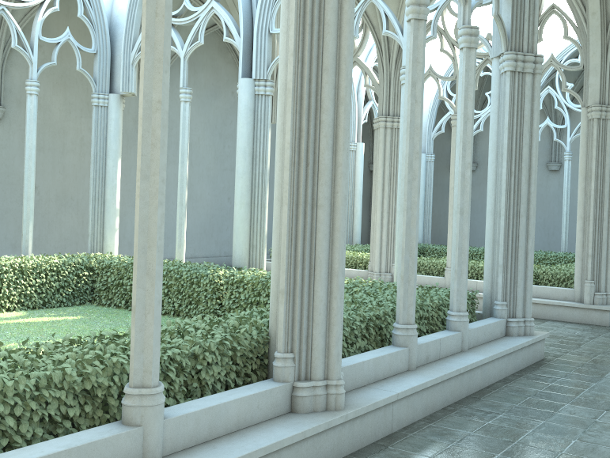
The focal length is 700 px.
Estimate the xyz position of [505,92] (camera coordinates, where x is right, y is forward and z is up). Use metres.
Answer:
(2.63, 9.03, 1.78)

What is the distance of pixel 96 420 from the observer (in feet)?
14.5

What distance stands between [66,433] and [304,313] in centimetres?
186

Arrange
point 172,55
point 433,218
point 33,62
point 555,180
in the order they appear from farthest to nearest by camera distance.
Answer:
point 433,218 → point 555,180 → point 172,55 → point 33,62

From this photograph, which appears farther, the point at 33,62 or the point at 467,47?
the point at 33,62

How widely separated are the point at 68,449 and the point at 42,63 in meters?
15.8

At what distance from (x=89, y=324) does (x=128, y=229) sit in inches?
382

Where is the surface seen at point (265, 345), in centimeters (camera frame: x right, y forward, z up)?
(-32, 576, -95)

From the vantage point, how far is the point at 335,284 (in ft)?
17.8

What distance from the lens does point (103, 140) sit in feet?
46.2

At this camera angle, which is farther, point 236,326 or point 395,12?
point 395,12

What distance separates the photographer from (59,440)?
12.9 feet

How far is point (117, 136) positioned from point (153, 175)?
10387mm

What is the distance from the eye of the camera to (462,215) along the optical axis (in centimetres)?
792

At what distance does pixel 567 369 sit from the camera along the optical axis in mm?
8780

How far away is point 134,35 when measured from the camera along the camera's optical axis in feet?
44.9

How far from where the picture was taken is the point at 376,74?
24315mm

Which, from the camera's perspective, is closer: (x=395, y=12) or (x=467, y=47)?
(x=467, y=47)

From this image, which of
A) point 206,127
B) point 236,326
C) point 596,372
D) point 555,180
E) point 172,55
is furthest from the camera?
point 555,180

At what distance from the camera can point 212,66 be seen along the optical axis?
22.5m

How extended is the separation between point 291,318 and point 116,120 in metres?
9.83

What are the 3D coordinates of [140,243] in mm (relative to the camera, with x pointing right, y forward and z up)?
(-970, 4205, -83)

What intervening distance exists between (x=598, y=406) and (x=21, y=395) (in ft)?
18.2
